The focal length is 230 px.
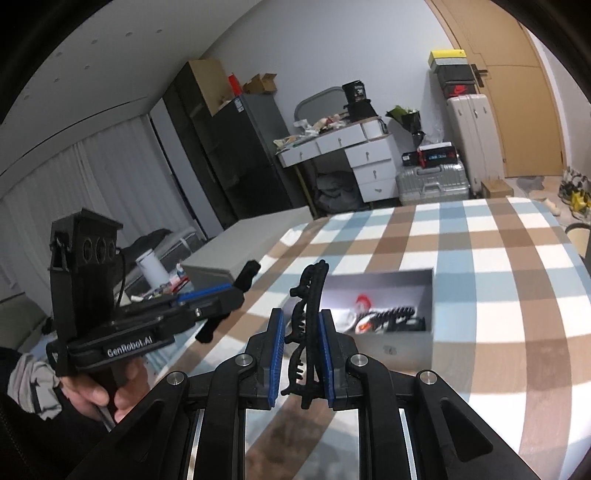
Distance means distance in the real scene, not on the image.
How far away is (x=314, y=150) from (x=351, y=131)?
1.162 ft

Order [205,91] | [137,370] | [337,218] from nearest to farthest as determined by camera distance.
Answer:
[137,370] < [337,218] < [205,91]

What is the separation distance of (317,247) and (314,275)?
0.41 m

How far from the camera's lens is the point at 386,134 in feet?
4.83

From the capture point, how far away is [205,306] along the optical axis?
6.01 inches

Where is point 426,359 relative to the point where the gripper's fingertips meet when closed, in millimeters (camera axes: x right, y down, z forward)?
(117, 61, 48)

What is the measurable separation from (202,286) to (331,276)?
0.60 m

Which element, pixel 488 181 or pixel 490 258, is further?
pixel 488 181

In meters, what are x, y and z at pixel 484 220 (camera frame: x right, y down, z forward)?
(0.370, -0.074, 0.349)

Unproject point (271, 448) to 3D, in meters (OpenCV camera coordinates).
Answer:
(-0.032, 0.197, 0.172)

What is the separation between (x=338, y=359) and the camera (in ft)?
0.26

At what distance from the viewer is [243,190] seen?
92.20 inches

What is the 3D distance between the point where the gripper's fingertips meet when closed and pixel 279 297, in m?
0.30

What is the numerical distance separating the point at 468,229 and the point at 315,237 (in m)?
0.39

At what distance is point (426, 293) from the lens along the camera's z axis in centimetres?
24.5

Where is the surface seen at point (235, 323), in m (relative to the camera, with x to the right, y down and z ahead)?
(-0.125, 0.125, 0.403)

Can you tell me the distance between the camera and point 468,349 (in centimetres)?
18.0

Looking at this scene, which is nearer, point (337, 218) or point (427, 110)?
point (337, 218)

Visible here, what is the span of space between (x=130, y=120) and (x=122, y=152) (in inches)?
22.55

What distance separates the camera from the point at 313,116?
1.88 metres

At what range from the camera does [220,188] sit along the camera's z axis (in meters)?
2.57

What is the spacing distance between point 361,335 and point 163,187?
3637 millimetres

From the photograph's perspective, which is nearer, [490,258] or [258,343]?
[258,343]

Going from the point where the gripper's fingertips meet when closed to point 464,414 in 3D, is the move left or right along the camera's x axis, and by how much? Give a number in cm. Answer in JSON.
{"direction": "right", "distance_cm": 4.9}

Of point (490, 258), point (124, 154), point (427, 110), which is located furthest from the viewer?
point (124, 154)

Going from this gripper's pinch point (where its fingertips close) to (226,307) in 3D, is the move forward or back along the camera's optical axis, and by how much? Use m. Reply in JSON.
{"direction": "forward", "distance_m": 0.038}

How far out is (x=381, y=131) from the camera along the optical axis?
56.39 inches
